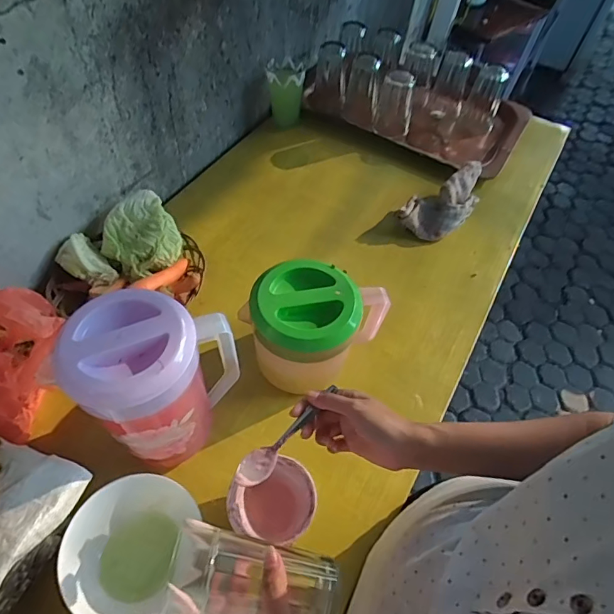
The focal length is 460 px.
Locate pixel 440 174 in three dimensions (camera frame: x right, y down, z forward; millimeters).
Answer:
(271, -268, 926)

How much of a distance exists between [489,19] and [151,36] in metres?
1.29

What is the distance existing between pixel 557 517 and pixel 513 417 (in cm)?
135.6

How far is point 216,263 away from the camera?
76.2 centimetres

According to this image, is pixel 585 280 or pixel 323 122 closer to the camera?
pixel 323 122

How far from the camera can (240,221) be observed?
808 millimetres

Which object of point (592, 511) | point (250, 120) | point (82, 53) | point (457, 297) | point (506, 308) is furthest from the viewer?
point (506, 308)

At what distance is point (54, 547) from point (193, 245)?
443 mm

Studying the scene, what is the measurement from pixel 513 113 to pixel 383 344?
0.70 m

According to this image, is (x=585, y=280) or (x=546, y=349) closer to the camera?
(x=546, y=349)

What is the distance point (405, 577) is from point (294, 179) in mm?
704

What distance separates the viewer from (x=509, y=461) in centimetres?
42.7

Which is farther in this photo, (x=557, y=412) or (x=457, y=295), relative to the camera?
(x=557, y=412)

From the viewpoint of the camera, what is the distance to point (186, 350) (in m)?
0.45

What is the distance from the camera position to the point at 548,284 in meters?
1.80

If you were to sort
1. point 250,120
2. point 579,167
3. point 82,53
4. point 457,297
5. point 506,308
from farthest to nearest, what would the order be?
point 579,167
point 506,308
point 250,120
point 457,297
point 82,53

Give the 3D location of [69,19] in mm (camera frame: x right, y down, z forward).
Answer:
(-285, -345, 546)

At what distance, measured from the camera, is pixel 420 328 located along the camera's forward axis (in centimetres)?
72.3

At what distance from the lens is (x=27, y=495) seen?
0.45 m

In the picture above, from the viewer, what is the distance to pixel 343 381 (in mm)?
650

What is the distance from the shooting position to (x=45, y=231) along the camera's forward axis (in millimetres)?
659

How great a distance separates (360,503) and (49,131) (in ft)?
2.04

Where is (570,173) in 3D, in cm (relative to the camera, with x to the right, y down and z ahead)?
(125.4, -63.5, 217.2)
